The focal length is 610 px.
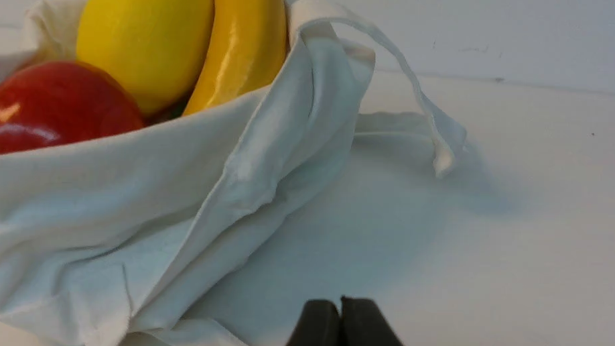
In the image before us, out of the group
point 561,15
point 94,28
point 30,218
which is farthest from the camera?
point 561,15

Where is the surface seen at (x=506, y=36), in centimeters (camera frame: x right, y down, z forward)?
(19.5, -13.4, 59.9)

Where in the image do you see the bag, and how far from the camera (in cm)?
[147, 202], 25.2 cm

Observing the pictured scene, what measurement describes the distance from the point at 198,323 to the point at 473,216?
8.12 inches

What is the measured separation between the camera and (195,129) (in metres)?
0.251

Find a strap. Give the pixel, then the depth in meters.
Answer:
(201, 344), 0.289 meters

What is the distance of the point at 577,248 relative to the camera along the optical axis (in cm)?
39.7

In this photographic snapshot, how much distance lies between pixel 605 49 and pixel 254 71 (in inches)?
17.58

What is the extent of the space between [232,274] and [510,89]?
0.374 metres

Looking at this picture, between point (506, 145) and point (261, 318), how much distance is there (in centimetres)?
28.2

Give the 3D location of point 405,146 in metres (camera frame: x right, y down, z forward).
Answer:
(0.077, -0.021, 0.477)

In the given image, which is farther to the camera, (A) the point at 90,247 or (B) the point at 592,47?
(B) the point at 592,47

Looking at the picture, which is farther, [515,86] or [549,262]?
[515,86]

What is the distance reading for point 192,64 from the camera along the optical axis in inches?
12.64

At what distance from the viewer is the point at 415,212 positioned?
0.407 meters

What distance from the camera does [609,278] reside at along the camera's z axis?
1.232 ft

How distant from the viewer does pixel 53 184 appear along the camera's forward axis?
225 millimetres

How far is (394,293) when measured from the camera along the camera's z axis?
34.0 centimetres

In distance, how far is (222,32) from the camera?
0.307 meters
